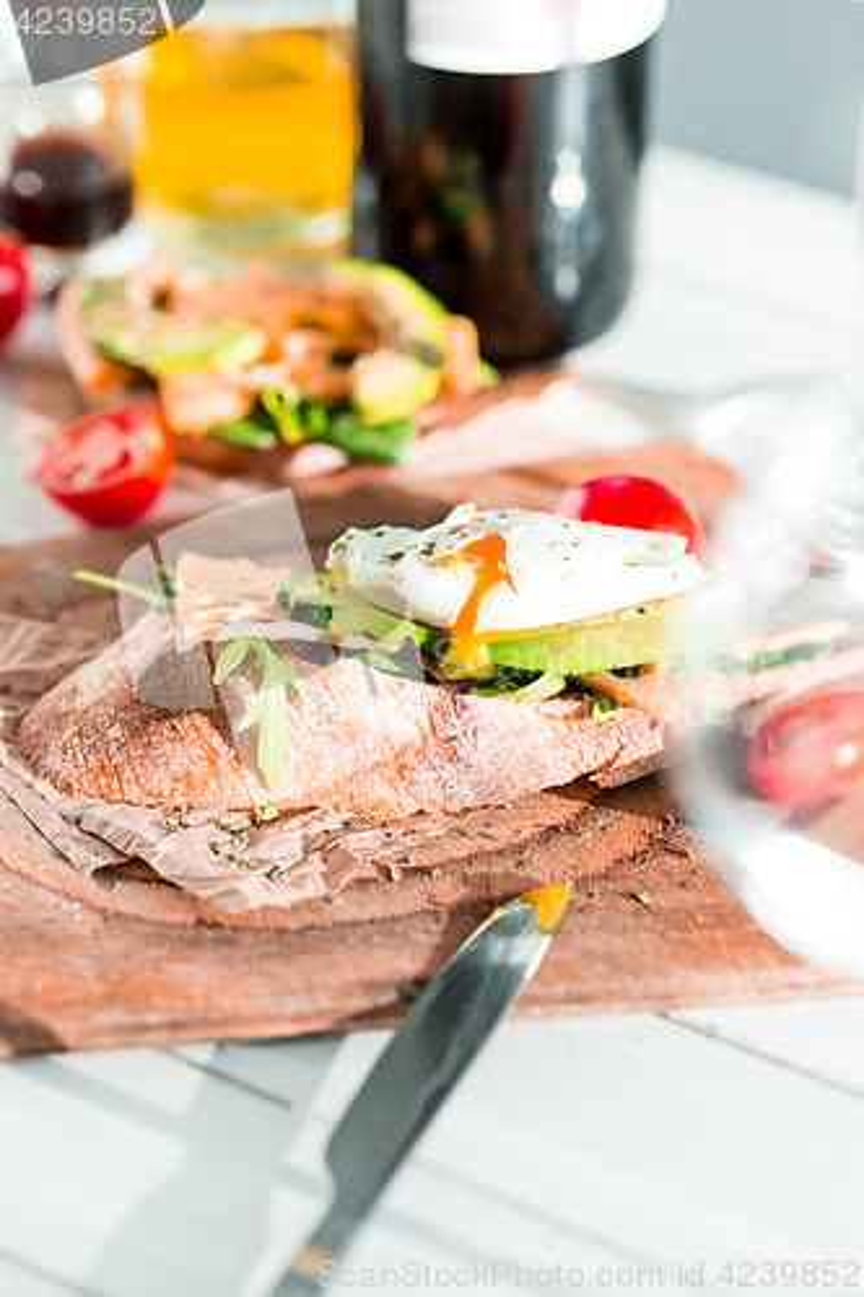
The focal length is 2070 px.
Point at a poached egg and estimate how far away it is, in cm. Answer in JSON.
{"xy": [512, 571], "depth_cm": 43.4}
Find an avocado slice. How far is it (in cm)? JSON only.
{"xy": [502, 647], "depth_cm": 43.7}
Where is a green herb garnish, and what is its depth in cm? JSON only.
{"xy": [265, 701], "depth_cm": 42.5}
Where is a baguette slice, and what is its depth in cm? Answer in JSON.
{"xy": [325, 737], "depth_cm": 43.2}
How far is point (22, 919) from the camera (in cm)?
40.6
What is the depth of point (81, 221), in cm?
63.0
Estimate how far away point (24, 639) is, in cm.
48.0
